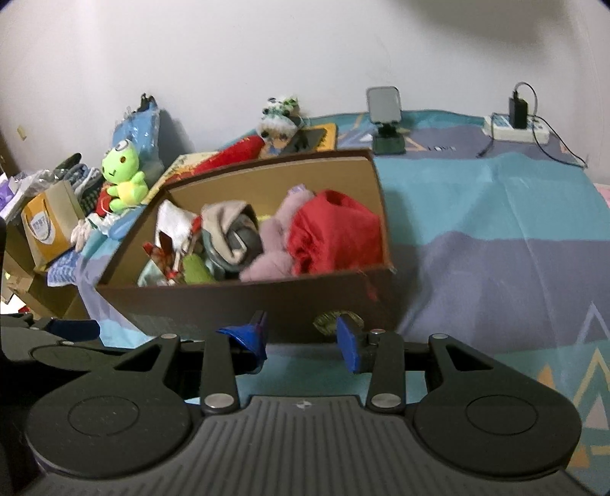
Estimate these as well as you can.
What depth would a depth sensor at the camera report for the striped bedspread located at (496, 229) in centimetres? The depth of the striped bedspread located at (496, 229) is 32.2 cm.
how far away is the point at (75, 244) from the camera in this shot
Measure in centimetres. The camera's distance to the point at (75, 244) comes out to 58.3 cm.
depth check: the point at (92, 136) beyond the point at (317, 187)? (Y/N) Y
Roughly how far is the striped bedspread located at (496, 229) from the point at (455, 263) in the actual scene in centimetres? The straight-line distance between the striped bedspread located at (496, 229) and the point at (455, 263) is 9.5 cm.
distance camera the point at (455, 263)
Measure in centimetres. From the look of it, the point at (455, 263) is 30.2 cm from the camera.
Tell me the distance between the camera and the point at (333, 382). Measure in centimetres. Along the camera's viewing axis, the point at (333, 382) is 24.0 cm out.
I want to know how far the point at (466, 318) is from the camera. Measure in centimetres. The range from the camera to the point at (466, 318) is 25.2 cm.
